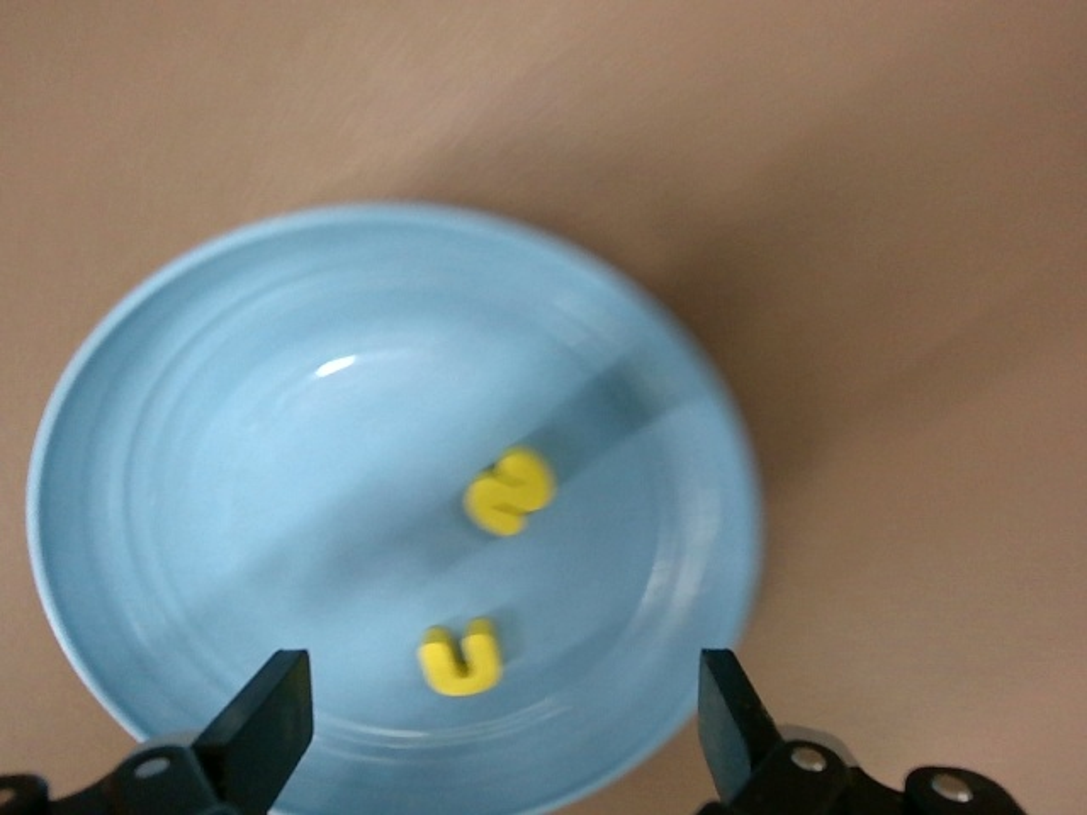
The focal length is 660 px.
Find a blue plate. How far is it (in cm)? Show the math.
Position in the image: (253, 442)
Endpoints: (28, 510), (758, 510)
Apparent span = 758 - 28 = 730 px
Physical span ≈ 19.0 cm
Distance from the camera = focal length * physical span / apparent span = 660 * 19.0 / 730 = 17.2 cm
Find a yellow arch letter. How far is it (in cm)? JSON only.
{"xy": [462, 657], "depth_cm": 21.0}
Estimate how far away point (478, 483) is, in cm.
18.6
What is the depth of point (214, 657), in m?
0.198
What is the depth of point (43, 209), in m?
0.167
